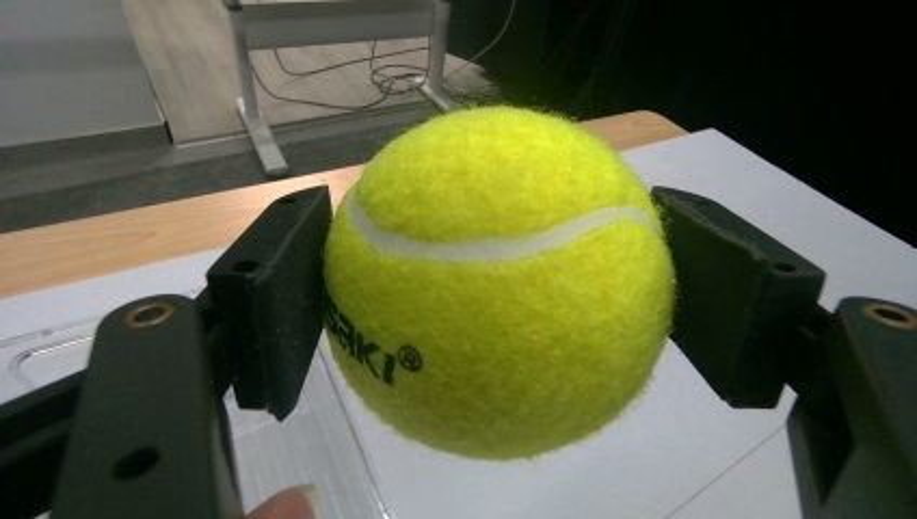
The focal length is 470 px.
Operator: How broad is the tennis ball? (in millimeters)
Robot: 67
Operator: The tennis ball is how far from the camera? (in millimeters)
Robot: 76
